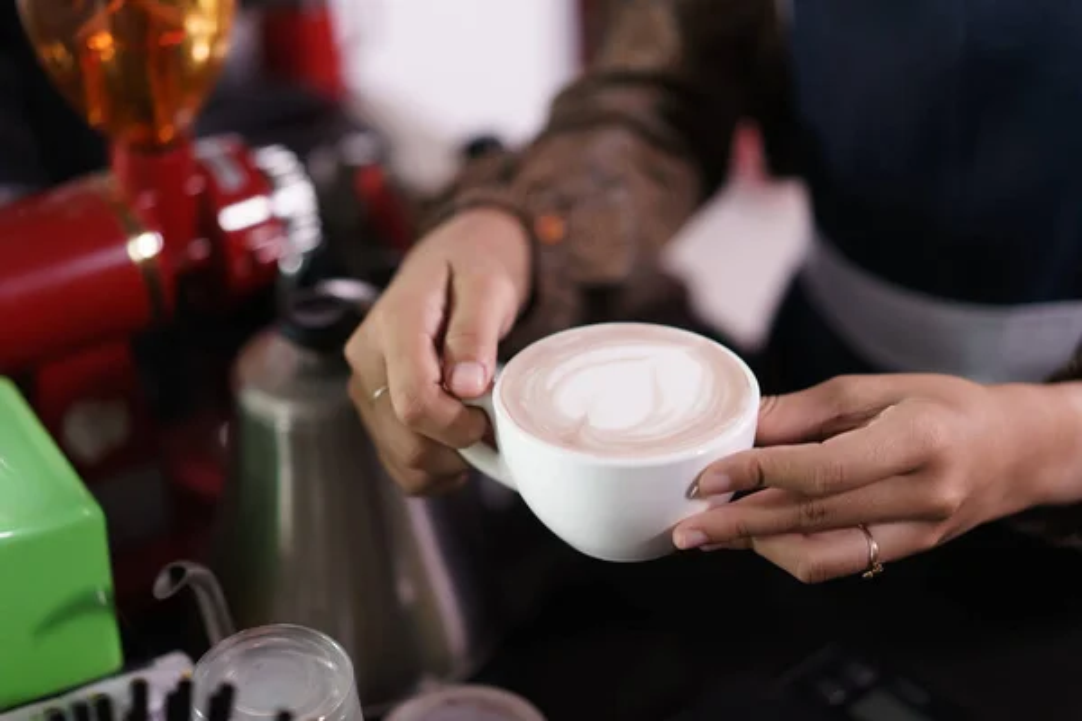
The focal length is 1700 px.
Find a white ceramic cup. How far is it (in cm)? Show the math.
Pixel: (605, 482)
Opposite edges: (464, 456), (749, 446)
Size in pixels = sqrt((749 - 464)**2 + (456 - 446)**2) = 285 px
Physical size ~ 10.9 cm
Depth = focal length * physical size / size in pixels = 1700 * 10.9 / 285 = 65.0 cm
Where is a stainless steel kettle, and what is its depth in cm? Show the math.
Pixel: (345, 516)
Opposite edges: (258, 336), (421, 682)
Size in pixels = sqrt((421 - 258)**2 + (682 - 336)**2) = 382 px
Physical size ~ 17.2 cm
Depth = focal length * physical size / size in pixels = 1700 * 17.2 / 382 = 76.5 cm
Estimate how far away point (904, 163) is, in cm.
98.3
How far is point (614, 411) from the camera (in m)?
0.666
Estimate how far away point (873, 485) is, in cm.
68.1
